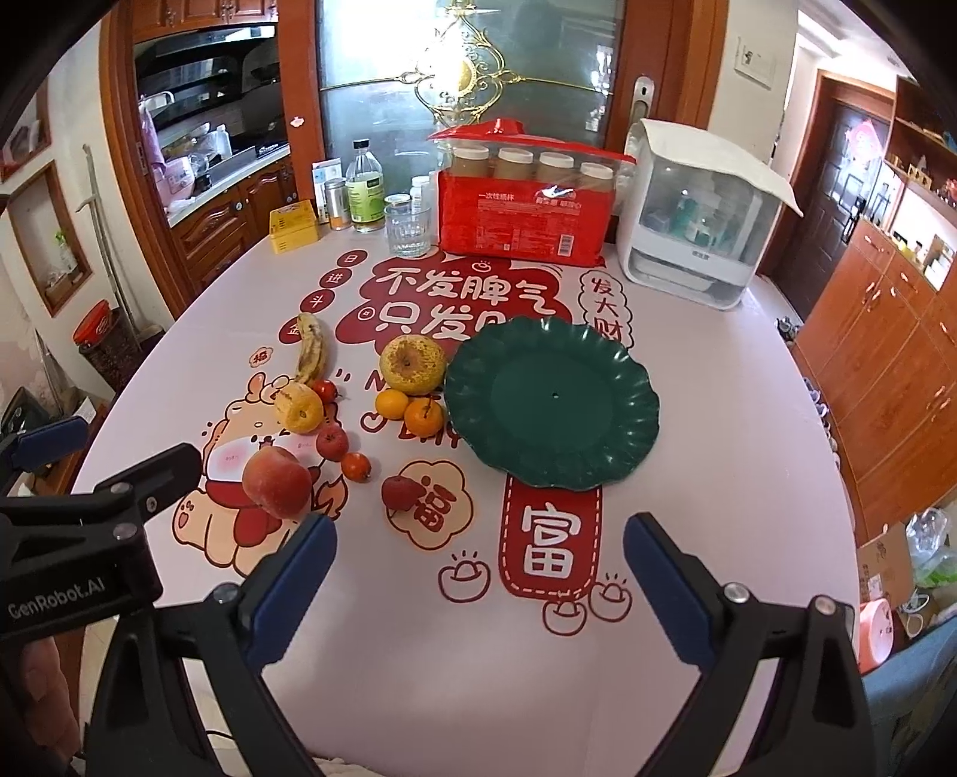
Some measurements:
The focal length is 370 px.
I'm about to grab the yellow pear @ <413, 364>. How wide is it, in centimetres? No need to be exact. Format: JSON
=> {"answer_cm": 7}
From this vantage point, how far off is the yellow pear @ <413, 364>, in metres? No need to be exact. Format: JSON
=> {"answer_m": 0.37}
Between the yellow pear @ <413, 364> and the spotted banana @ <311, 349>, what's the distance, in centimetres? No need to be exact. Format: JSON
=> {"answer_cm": 14}
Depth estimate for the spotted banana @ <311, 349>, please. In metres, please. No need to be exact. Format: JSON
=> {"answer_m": 0.40}
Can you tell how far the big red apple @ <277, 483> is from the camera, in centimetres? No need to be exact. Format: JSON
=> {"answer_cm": 27}
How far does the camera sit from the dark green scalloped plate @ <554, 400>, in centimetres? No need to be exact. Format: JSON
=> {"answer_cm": 40}
